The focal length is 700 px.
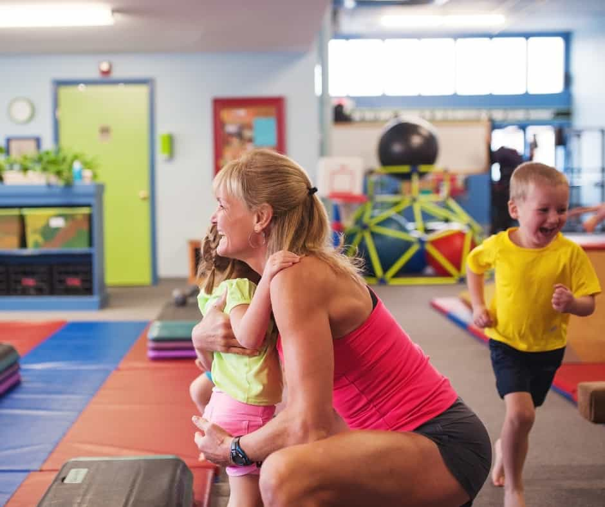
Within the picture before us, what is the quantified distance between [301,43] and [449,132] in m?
4.91

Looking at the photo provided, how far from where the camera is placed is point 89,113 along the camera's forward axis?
8.82 meters

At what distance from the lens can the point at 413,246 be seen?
8414 mm

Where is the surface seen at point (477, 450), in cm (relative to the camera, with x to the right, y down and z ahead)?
(38, 43, 154)

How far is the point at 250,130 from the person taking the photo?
886cm

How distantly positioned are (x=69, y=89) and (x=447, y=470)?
841 centimetres

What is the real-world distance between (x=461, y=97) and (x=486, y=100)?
56 centimetres

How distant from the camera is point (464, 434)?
1.53 meters

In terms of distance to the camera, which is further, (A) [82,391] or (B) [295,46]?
(B) [295,46]

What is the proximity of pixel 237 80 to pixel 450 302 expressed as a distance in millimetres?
4112

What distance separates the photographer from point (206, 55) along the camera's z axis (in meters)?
8.83

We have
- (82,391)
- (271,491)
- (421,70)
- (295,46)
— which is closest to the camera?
(271,491)

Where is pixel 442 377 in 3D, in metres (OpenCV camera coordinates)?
(0.33, 0.29, 1.66)

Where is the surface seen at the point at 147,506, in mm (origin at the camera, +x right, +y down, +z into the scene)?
(-438, 713, 1979)

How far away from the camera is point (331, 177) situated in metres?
8.20

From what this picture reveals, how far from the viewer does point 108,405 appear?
3.52 meters

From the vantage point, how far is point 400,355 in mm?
1563

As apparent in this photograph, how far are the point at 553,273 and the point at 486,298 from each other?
2.86m

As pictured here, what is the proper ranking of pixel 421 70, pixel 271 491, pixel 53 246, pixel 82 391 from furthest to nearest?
pixel 421 70 → pixel 53 246 → pixel 82 391 → pixel 271 491

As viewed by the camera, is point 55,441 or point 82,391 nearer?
point 55,441

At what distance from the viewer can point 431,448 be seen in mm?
1478

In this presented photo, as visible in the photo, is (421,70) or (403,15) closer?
(403,15)

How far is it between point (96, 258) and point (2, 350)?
3077mm
